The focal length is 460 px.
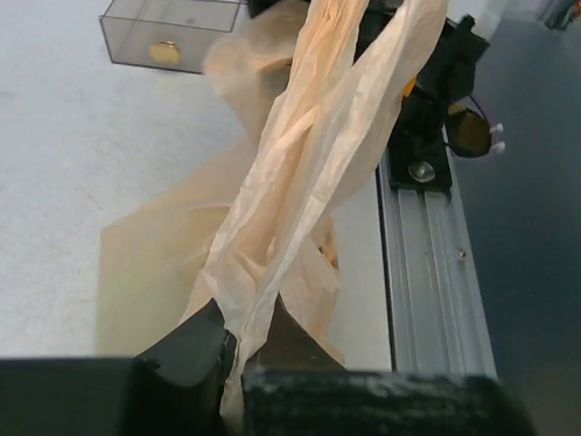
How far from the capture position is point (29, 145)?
50.2 cm

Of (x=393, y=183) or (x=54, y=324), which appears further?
(x=393, y=183)

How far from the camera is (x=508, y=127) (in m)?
0.59

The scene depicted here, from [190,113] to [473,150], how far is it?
1.119 ft

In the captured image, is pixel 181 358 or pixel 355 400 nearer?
pixel 355 400

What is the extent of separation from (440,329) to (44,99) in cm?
51.6

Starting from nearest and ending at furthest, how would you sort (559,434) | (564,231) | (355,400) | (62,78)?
(355,400), (559,434), (564,231), (62,78)

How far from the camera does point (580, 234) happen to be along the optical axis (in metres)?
0.50

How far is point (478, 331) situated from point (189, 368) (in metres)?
0.41

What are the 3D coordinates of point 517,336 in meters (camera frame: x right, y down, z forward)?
(0.210, 0.110, 0.430)

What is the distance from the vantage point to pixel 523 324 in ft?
1.44

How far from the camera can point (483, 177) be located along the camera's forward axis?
1.768ft

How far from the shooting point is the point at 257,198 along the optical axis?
11.6cm

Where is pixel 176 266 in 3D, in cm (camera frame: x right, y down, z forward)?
(-10.8, 4.6, 43.0)

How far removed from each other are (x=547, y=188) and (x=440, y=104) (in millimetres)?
162

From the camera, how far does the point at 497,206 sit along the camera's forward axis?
1.692 feet

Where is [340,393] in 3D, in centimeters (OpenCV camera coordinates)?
(0.3, 1.2, 3.2)

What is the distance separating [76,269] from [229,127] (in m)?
0.24

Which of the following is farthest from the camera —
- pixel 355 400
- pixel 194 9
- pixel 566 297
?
pixel 194 9

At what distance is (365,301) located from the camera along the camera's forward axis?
0.43 meters

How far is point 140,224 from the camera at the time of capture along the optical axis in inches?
17.86

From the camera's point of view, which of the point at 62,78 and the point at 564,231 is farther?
the point at 62,78

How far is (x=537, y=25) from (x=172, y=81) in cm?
57.0
